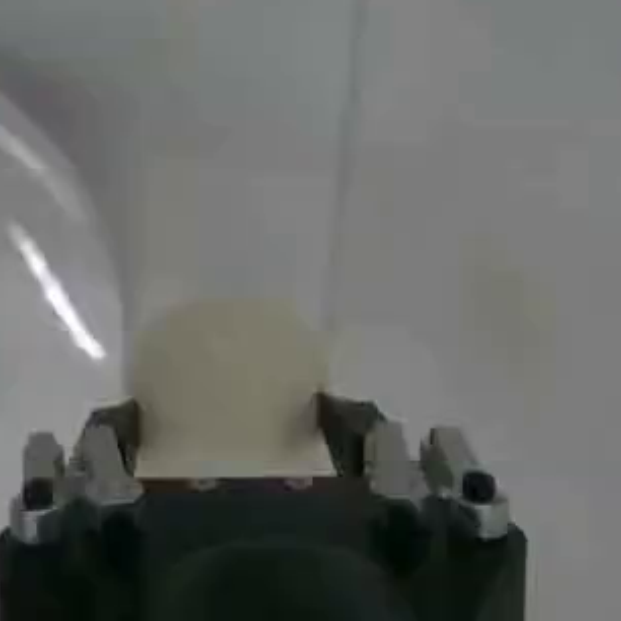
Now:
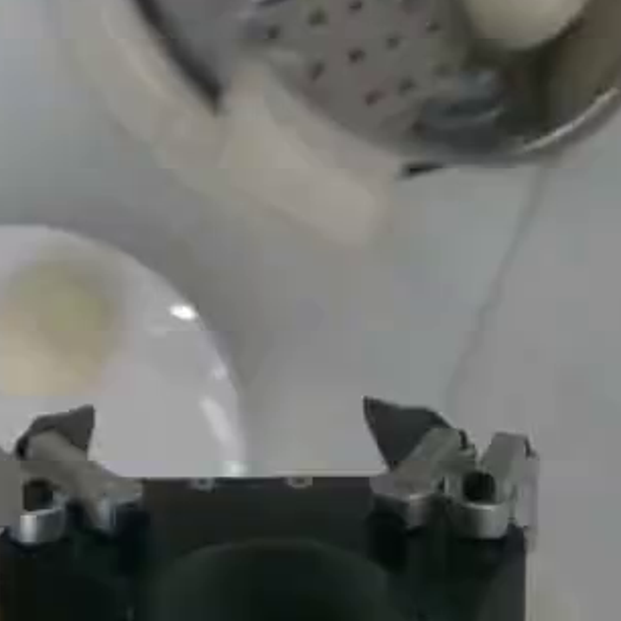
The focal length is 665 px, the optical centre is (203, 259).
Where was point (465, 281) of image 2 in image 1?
out of view
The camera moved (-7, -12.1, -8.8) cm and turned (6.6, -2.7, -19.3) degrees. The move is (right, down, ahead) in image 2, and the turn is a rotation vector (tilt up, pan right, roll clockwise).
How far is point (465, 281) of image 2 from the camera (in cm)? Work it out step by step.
Same point in image 1: out of view, so can't triangulate
Depth by eye ≈ 55.1 cm
